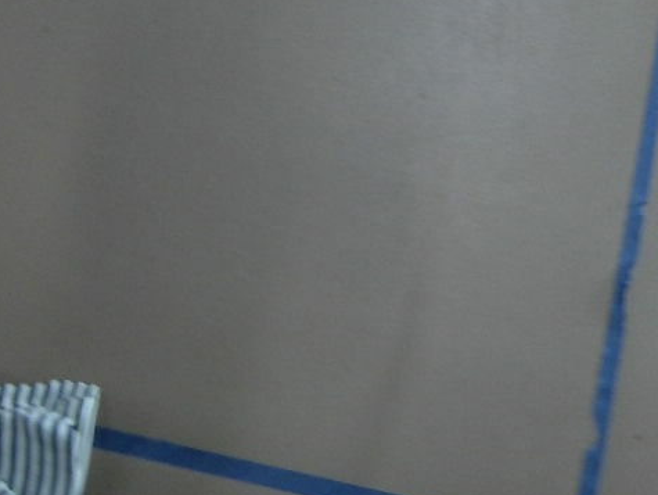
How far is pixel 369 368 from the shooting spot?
324mm

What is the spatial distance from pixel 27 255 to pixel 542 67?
0.951 feet

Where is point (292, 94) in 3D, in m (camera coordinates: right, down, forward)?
(-0.019, -0.082, 0.340)

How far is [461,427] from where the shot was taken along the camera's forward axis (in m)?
0.324

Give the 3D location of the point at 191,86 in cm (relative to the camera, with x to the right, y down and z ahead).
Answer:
(-7.2, -8.5, 33.6)

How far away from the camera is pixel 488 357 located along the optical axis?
0.329 metres

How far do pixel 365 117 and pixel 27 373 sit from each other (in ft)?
0.688

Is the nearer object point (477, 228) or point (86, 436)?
point (86, 436)

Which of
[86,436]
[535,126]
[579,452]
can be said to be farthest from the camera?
[535,126]

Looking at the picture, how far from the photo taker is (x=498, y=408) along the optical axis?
326mm

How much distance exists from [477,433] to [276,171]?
0.550ft

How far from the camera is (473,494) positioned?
1.050 ft

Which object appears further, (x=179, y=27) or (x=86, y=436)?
(x=179, y=27)

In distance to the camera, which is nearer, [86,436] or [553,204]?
[86,436]

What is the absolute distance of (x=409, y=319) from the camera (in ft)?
1.079

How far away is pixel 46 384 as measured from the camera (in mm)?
310

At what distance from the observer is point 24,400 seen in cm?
30.4

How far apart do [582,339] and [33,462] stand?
27.2 centimetres

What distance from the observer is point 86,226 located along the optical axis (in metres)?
0.323

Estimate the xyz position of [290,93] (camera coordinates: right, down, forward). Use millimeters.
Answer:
(-21, -82, 340)

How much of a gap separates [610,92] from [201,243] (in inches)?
9.47

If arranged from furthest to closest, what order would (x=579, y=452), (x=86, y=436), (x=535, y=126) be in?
(x=535, y=126)
(x=579, y=452)
(x=86, y=436)

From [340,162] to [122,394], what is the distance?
0.157 meters
